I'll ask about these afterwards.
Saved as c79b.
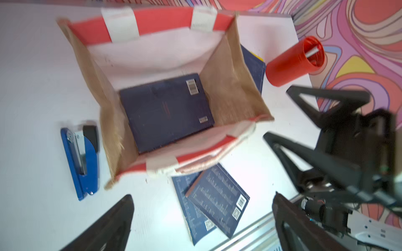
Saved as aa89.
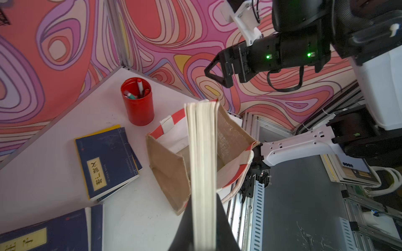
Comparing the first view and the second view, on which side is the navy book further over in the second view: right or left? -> left
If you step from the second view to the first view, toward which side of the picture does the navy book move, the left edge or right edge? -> right edge
